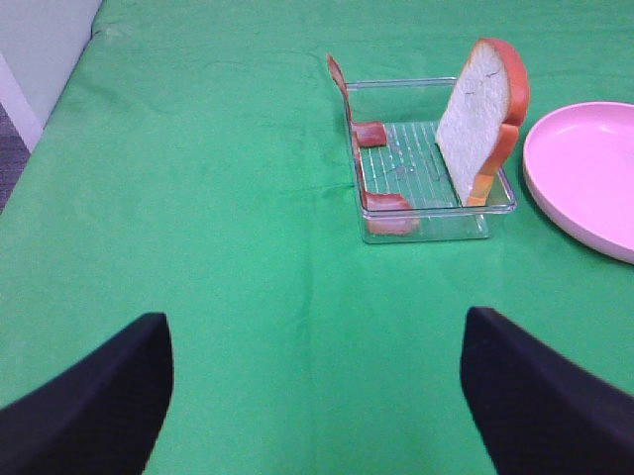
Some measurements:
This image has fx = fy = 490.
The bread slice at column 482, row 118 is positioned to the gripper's right.
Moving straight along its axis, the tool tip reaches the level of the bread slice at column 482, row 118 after 325 millimetres.
